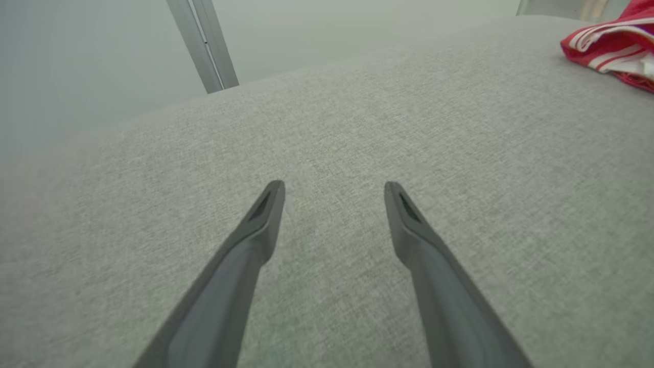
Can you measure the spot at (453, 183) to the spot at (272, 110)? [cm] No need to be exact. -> 15 cm
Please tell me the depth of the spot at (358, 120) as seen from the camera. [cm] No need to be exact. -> 19 cm
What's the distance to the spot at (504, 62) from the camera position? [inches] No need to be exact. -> 10 in
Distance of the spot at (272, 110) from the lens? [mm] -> 213 mm
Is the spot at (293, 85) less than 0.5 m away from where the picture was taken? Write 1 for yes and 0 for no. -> 1
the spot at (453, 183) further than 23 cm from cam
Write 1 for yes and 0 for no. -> 0
